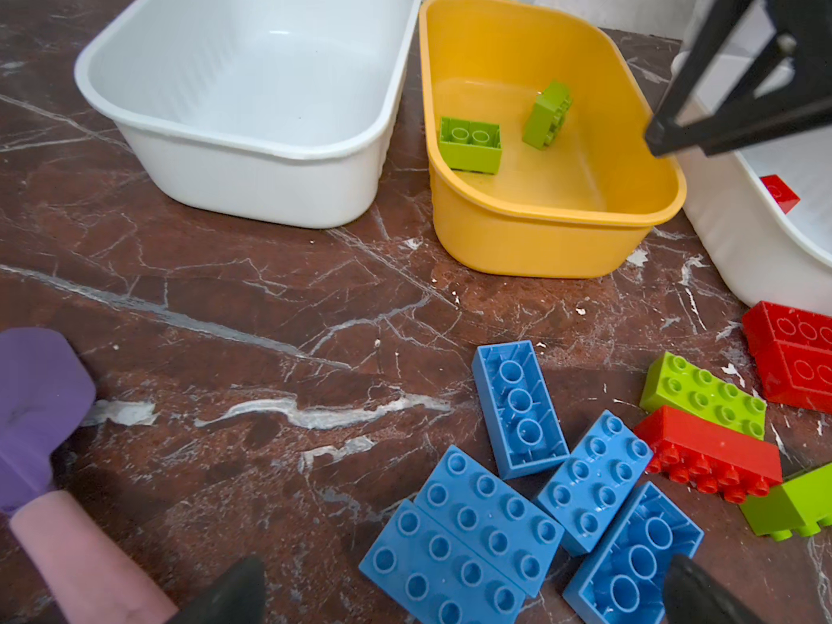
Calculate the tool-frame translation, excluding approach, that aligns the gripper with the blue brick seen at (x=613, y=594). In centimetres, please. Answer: Right: 6.8 centimetres, down: 8.0 centimetres
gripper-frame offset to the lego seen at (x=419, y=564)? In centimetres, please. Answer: Left: 1.7 centimetres, down: 5.9 centimetres, forward: 5.0 centimetres
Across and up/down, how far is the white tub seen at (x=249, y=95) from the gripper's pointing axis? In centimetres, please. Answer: Left: 16.6 centimetres, up: 11.7 centimetres
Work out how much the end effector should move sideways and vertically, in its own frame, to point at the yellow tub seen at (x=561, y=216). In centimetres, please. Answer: Right: 5.6 centimetres, up: 5.3 centimetres
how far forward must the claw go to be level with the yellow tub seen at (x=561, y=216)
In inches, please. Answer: 6.4 inches
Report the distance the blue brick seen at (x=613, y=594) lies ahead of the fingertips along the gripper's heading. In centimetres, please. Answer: 5.1 centimetres
